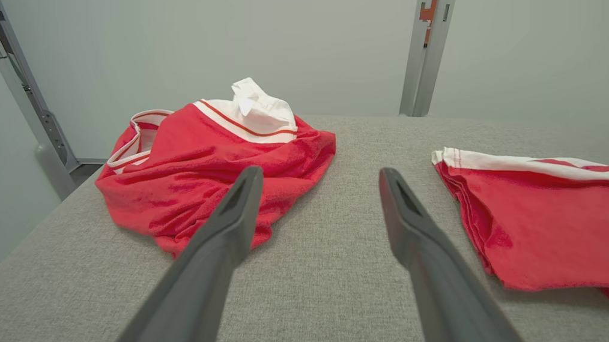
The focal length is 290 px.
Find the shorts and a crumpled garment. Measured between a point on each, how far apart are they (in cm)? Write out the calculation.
Shorts: at (576, 224), depth ≈ 22.0 cm
Crumpled garment: at (209, 176), depth ≈ 24.0 cm
Gap in the image plane ≈ 29.0 cm
Depth gap = 24.0 - 22.0 = 2.0 cm
Straight-line distance = sqrt(gap in the image plane^2 + depth gap^2) = sqrt(29.0^2 + 2.0^2) = 29.1 cm
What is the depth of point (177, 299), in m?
0.061
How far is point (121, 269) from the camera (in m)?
0.220
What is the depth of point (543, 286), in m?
0.179
